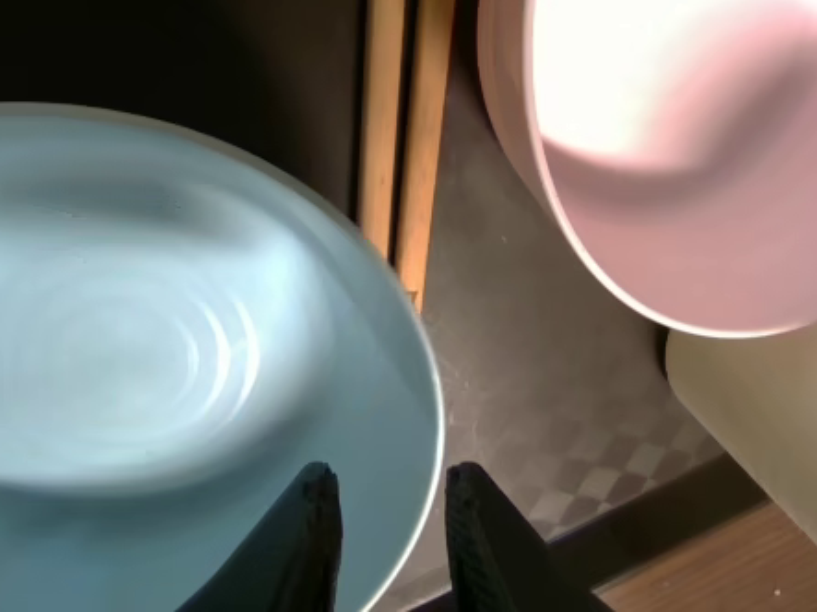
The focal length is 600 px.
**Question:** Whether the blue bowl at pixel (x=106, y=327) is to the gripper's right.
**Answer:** No.

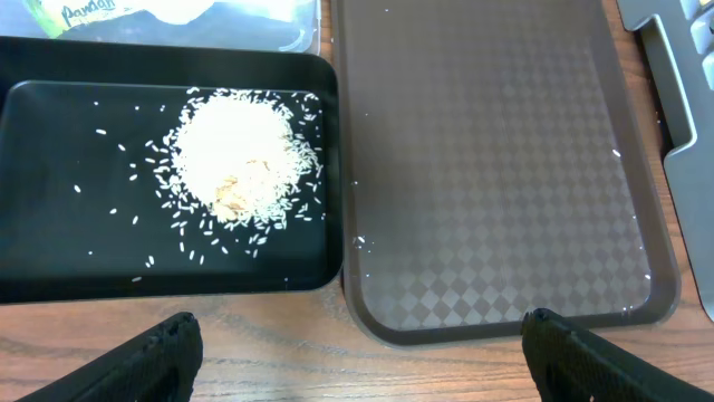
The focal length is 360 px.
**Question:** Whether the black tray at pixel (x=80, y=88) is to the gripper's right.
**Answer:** No.

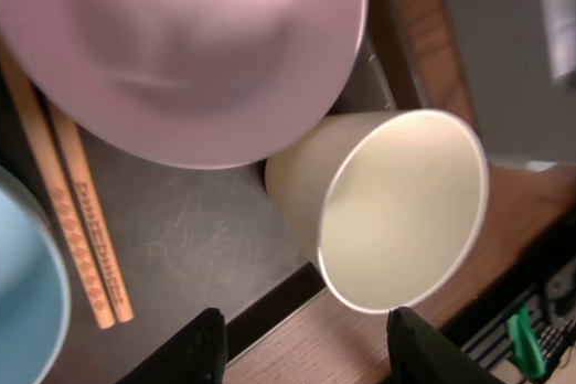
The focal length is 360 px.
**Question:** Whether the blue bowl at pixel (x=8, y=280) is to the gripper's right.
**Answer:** No.

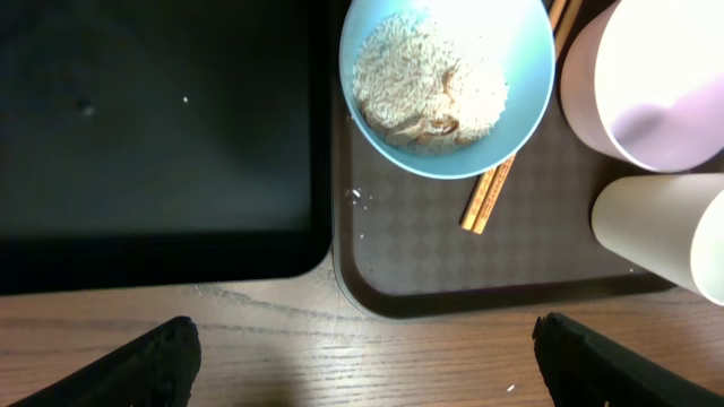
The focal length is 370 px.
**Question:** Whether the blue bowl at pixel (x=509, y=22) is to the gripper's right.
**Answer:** Yes.

